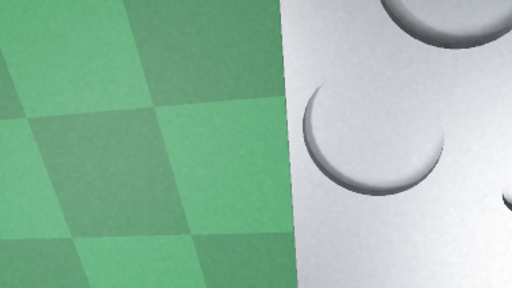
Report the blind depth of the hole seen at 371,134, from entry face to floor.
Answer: About 0.3 cm.
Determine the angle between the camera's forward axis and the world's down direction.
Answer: About 32 deg.
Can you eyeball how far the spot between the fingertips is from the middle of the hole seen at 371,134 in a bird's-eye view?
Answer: About 3.6 cm.
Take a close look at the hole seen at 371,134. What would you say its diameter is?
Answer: About 4.5 cm.
